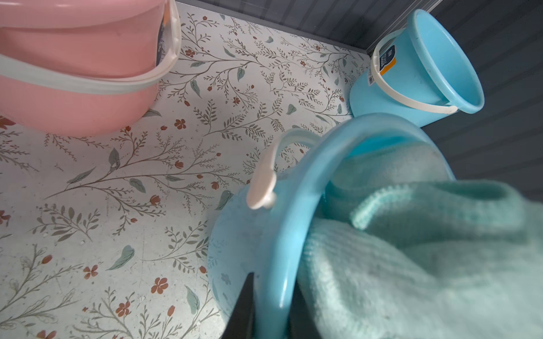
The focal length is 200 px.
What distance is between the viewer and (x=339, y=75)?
52.7 cm

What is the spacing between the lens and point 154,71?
175 millimetres

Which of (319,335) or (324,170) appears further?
(324,170)

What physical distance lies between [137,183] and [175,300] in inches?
5.40

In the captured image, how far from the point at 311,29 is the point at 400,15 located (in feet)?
0.898

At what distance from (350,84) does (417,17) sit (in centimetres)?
18.4

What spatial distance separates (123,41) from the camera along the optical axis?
0.142m

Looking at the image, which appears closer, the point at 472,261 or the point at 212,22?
the point at 472,261

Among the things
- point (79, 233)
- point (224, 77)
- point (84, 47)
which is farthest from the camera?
point (224, 77)

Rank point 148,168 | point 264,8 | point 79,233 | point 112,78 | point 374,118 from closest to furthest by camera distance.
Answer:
point 374,118
point 112,78
point 79,233
point 148,168
point 264,8

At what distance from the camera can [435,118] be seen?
39.7cm

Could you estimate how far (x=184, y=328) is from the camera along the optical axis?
0.718ft

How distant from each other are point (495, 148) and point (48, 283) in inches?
31.72

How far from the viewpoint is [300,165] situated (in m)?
0.085

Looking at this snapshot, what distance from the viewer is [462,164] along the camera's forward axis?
0.521m

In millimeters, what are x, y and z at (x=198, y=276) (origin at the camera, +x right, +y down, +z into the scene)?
(-90, 123, 241)

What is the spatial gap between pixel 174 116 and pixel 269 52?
0.256 meters

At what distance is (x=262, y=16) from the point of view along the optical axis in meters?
0.466

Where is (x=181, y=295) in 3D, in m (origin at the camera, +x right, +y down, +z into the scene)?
(-0.105, 0.138, 0.227)

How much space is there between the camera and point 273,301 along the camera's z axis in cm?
6.5

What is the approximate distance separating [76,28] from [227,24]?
343 millimetres

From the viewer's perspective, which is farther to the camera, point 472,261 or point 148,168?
point 148,168

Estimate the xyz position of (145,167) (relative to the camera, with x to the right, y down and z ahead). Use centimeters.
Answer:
(-16.2, -0.2, 25.1)
